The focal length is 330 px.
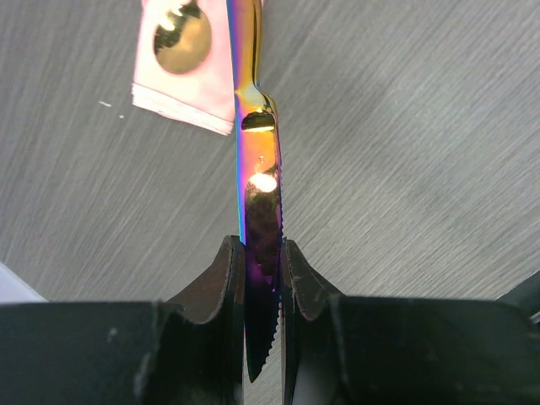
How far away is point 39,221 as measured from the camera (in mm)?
336

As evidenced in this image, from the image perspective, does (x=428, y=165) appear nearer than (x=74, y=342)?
No

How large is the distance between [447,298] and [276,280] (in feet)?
0.603

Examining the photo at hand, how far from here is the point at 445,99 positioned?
0.211m

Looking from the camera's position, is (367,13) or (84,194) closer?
(367,13)

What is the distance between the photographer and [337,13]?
8.32 inches

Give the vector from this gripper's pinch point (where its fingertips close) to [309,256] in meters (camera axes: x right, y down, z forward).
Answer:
(0.034, 0.024, 0.120)

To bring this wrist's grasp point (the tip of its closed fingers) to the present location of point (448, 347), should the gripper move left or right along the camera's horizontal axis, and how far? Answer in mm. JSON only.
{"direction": "right", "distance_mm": 20}

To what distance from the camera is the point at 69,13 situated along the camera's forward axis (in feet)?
0.849

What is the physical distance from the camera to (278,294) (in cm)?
12.8

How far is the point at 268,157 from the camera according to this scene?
0.139 meters

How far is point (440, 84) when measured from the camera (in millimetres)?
209

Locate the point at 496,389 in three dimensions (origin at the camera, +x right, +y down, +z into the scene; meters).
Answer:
(0.020, 0.016, 0.029)

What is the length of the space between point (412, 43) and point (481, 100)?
0.185 ft

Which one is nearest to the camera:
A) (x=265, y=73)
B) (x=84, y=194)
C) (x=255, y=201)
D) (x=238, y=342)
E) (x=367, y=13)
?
(x=238, y=342)

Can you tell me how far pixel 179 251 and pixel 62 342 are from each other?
279 mm

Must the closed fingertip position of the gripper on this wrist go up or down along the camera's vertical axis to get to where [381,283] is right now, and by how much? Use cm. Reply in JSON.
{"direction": "down", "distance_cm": 4.5}

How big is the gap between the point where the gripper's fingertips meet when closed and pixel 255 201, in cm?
2.4

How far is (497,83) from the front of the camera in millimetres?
201

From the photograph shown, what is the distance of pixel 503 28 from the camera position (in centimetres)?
19.2

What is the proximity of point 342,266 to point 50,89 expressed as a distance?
291 millimetres

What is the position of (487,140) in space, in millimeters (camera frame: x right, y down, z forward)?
(140, -41, 212)

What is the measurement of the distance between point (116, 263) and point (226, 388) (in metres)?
0.292

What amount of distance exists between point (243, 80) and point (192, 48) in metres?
0.097

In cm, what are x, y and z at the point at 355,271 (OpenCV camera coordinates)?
(6.7, 5.3, 26.3)

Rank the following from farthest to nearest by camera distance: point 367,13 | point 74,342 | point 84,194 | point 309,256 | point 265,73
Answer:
point 84,194
point 309,256
point 265,73
point 367,13
point 74,342

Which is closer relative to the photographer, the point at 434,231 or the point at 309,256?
the point at 434,231
